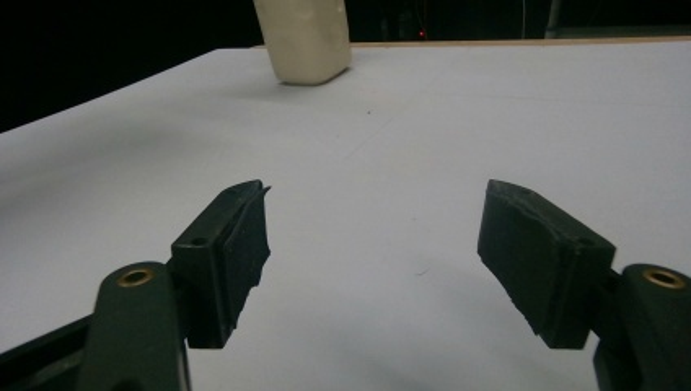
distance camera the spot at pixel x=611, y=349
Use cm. 6.3
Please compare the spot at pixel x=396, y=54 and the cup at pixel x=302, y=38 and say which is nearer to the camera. cup at pixel x=302, y=38
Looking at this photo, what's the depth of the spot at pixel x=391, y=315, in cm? 15.1
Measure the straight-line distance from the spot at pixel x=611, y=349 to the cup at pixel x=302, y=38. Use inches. 15.0
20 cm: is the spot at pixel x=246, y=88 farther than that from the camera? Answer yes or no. Yes.
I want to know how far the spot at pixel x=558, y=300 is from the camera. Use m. 0.071
